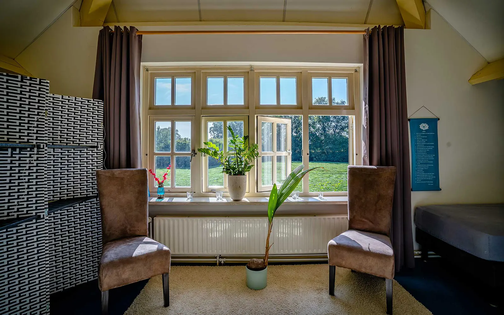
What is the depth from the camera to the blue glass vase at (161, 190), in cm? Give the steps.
Opposite edges: (160, 182), (160, 199)
Actual span across the line of sight ~ 18.1 cm
Span in pixels = 199 - 182 = 17 px
Focal length ~ 230 px
Distance from the camera = focal length * actual span / span in pixels = 230 * 18.1 / 17 = 244.9 cm
